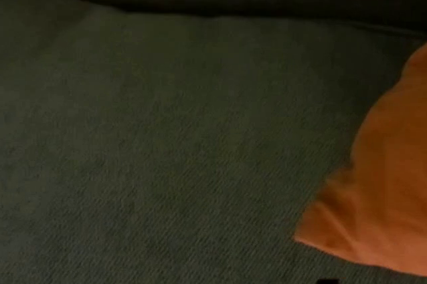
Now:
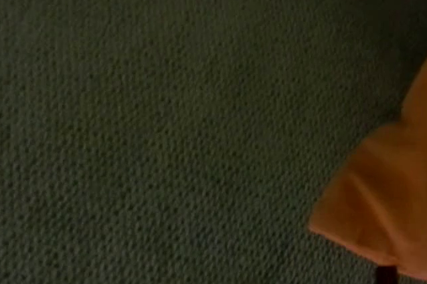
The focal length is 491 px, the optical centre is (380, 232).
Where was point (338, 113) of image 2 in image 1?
[325, 164]
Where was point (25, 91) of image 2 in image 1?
[139, 180]
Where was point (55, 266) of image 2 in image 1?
[163, 279]
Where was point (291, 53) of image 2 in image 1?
[292, 129]
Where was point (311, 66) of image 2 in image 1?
[306, 135]
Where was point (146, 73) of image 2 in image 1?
[204, 158]
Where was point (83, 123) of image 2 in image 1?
[171, 194]
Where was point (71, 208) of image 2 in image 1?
[168, 244]
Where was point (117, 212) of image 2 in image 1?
[193, 244]
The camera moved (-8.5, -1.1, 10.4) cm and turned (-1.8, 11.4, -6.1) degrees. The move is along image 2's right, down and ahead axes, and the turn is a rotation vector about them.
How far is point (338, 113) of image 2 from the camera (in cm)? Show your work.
Match in image 1: (325, 164)
Lens distortion: small
With the camera's turn undone = (325, 164) rotated by (1.8, -11.4, 6.1) degrees = (231, 134)
Disparity in x = 231 - 338 = -107 px
Pixels from centre = 231 - 380 = -149 px
Depth = (focal length * move right - pixels from centre * move ahead) / disparity = (491 * (-8.5) - (-149) * 10.4) / (-107) = (-4173.5 - (-1549.6)) / (-107) = -2623.9 / (-107) = 24.5 cm
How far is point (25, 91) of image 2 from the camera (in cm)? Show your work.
Match in image 1: (139, 180)
Lens distortion: small
With the camera's turn undone = (139, 180) rotated by (1.8, -11.4, 6.1) degrees = (10, 122)
Disparity in y = 122 - 91 = 31 px
Pixels from centre = 122 - 232 = -110 px
Depth = (focal length * move down - pixels from centre * move ahead) / disparity = (491 * (-1.1) - (-110) * 10.4) / 31 = (-540.1 - (-1144)) / 31 = 603.9 / 31 = 19.5 cm
